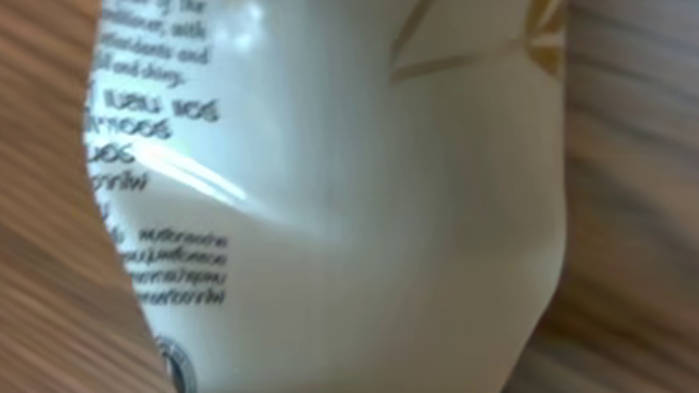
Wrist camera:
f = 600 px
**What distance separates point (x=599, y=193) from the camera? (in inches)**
About 3.8 in.

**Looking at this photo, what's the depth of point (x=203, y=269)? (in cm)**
About 7.7 cm.

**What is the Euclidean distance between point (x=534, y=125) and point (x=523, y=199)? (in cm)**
About 1.1 cm.

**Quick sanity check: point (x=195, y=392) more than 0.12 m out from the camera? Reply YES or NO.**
NO.

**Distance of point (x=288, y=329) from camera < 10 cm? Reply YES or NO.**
YES.

